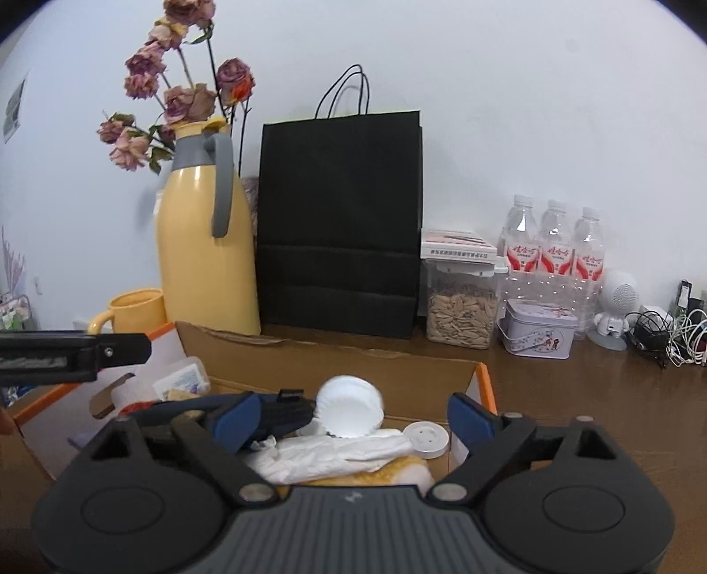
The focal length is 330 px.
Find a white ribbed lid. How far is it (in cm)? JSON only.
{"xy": [348, 410], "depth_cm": 14.6}
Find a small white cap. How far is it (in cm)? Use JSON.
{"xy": [426, 437], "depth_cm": 26.2}
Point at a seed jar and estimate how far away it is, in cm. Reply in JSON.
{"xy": [460, 309], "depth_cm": 43.3}
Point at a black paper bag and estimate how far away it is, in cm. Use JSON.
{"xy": [340, 220], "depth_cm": 45.8}
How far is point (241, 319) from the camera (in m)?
0.429
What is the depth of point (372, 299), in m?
0.475
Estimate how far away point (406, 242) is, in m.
0.435
